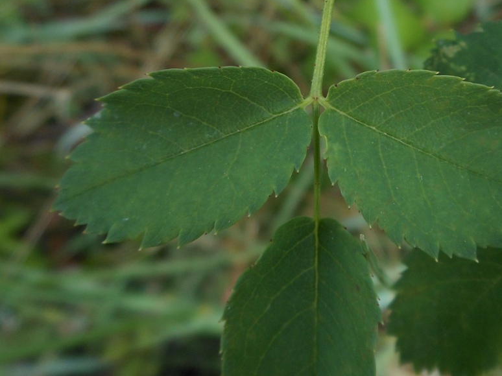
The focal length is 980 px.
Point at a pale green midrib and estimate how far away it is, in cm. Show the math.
Location: (174, 155)
Edges: (64, 192), (301, 106)
Size in pixels = √((301 − 64)² + (192 − 106)²) = 252 px
Actual size ≈ 2.6 cm
Depth = focal length × actual size ÷ size in pixels = 980 × 2.6 ÷ 252 = 10.1 cm
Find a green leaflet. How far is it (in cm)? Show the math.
Location: (186, 154)
Edges: (57, 205), (300, 108)
Size in pixels = √((300 − 57)² + (205 − 108)²) = 262 px
Actual size ≈ 2.7 cm
Depth = focal length × actual size ÷ size in pixels = 980 × 2.7 ÷ 262 = 10.1 cm
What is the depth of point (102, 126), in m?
0.101
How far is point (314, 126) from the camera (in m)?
0.107
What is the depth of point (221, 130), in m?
0.104
